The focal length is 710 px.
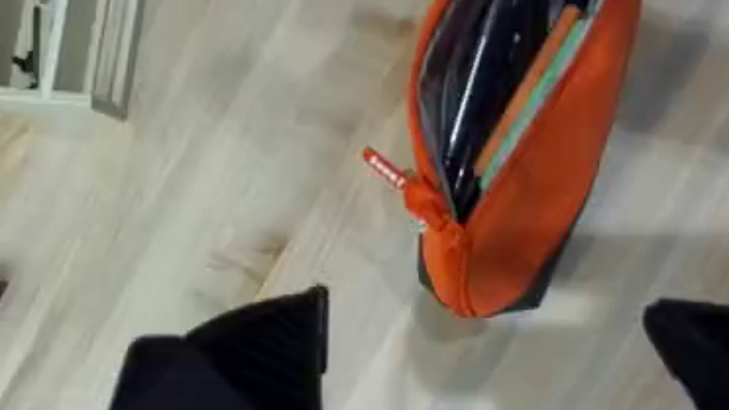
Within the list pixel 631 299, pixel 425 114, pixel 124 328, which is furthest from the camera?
pixel 124 328

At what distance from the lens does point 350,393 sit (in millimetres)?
461

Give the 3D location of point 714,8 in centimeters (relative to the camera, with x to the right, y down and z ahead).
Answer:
(20.5, -11.5, 44.2)

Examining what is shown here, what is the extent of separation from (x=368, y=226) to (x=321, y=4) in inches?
6.26

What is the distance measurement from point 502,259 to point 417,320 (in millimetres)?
93

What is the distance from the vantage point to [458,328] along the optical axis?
451 mm

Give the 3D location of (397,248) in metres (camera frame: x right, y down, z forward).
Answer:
(0.022, 0.029, 0.468)

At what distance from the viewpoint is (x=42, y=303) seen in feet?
1.739

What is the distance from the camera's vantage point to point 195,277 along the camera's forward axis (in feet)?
1.643

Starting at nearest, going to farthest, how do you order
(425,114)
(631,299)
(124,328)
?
(425,114) < (631,299) < (124,328)

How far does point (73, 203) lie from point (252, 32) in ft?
0.614

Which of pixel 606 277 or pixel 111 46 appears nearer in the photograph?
pixel 606 277

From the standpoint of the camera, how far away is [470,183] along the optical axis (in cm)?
40.1

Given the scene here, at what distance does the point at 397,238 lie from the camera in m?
0.469

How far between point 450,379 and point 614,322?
0.338 ft

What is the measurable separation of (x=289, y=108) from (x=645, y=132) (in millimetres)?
228

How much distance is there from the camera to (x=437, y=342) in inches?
17.82

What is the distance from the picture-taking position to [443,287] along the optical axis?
1.295ft

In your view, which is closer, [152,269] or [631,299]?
[631,299]

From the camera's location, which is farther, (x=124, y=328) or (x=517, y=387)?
(x=124, y=328)

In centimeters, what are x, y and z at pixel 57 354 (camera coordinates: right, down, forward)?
(-23.1, 11.2, 52.1)

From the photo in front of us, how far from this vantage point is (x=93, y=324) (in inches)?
20.32

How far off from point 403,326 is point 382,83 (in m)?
0.162
